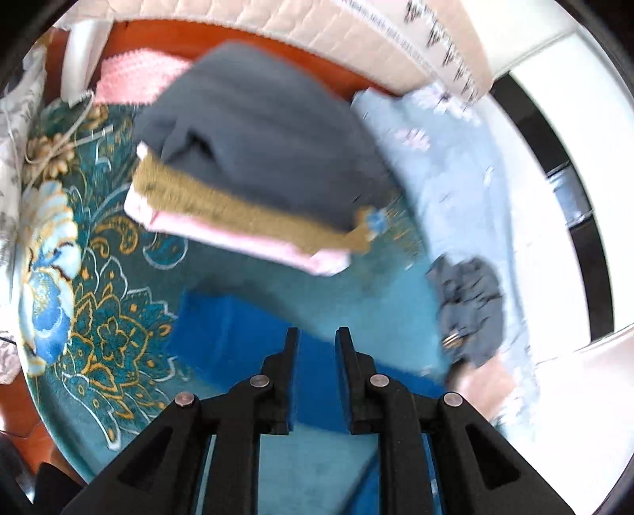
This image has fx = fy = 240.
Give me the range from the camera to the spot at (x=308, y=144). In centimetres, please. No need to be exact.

Around 20 centimetres.

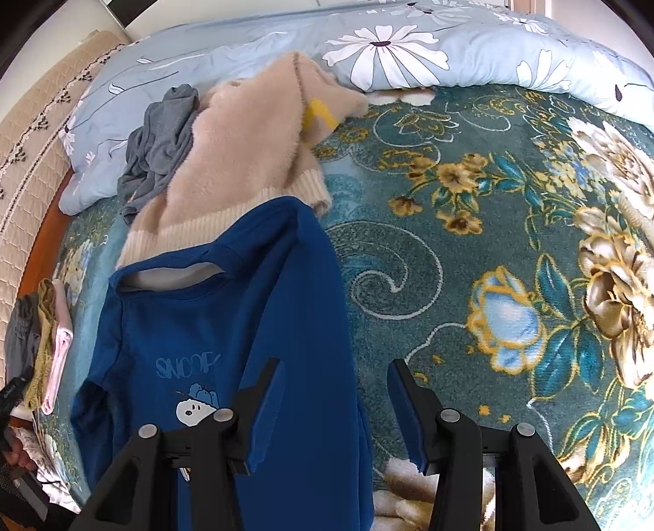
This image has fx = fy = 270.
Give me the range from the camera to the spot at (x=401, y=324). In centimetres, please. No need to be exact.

Around 20 centimetres.

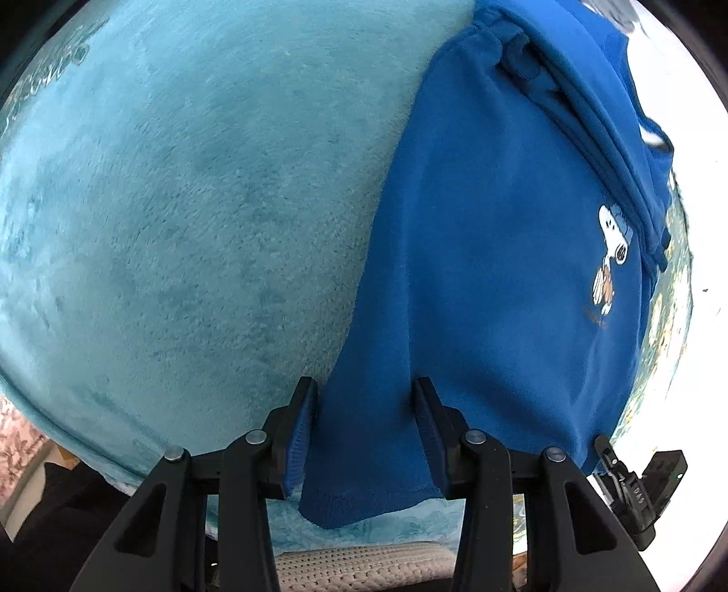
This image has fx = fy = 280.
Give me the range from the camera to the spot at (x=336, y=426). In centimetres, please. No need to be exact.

Around 12 centimetres.

